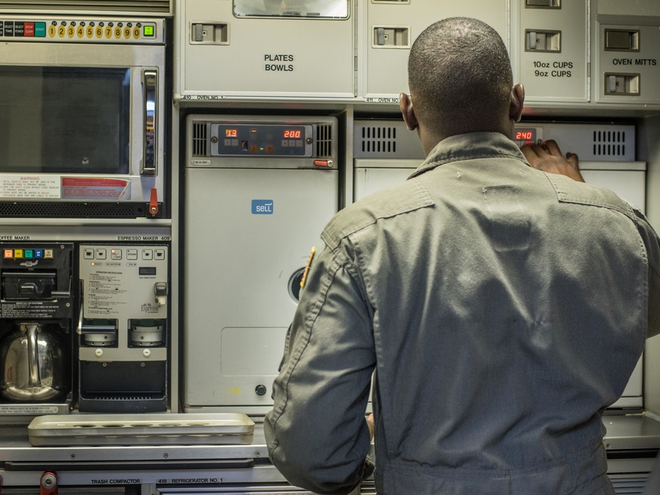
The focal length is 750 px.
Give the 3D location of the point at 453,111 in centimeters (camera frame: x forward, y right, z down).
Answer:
(135, 22, -24)

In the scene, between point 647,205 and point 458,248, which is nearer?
point 458,248

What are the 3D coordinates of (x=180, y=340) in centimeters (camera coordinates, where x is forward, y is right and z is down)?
(272, -54, 34)

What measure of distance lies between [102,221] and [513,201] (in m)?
1.70

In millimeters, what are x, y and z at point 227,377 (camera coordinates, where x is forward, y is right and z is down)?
(2648, -363, 459)

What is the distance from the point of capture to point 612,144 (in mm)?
2914

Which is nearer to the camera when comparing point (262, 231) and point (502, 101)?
point (502, 101)

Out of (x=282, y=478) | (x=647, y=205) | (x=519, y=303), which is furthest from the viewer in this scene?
(x=647, y=205)

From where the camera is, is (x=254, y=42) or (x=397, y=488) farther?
(x=254, y=42)

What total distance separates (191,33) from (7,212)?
2.89 ft

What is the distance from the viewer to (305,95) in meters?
2.56

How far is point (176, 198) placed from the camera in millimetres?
2640

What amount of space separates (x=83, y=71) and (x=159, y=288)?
0.79 m

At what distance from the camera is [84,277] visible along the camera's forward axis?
2595 millimetres

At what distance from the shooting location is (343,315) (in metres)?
1.23

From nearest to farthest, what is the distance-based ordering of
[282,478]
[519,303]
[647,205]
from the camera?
1. [519,303]
2. [282,478]
3. [647,205]

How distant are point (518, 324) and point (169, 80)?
1794 millimetres

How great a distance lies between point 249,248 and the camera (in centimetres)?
265

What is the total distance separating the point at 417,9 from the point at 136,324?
57.7 inches

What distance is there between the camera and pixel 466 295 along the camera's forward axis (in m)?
1.21

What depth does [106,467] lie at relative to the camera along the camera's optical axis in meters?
2.34

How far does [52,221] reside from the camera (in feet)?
8.39

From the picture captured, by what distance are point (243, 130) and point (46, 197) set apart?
72cm
